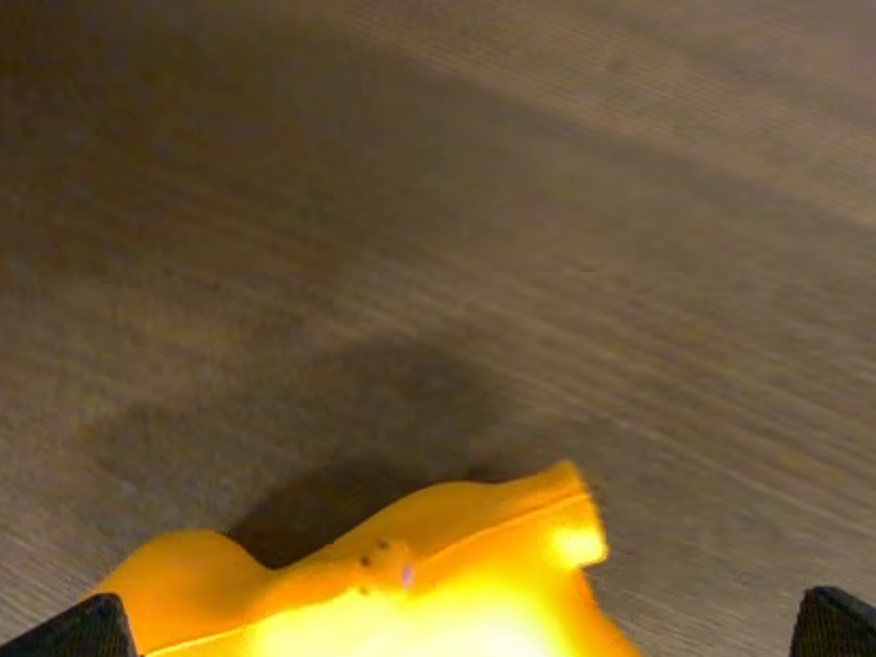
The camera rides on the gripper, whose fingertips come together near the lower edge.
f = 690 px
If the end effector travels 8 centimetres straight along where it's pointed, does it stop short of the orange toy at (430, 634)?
Nope.
